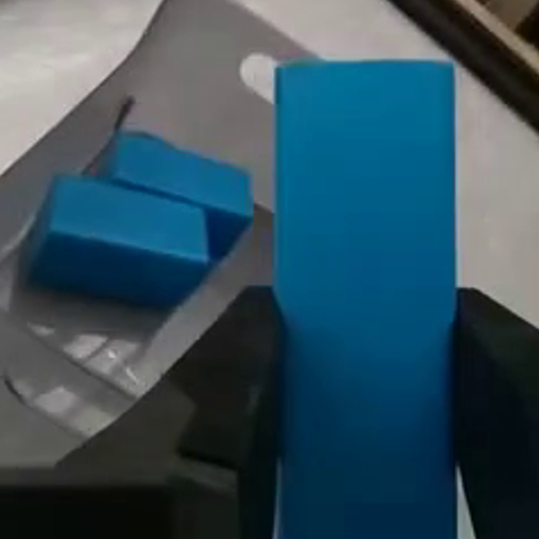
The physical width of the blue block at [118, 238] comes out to 4.1 cm.
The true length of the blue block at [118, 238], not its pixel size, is 6.5 cm.
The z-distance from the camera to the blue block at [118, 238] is 26.5 cm.
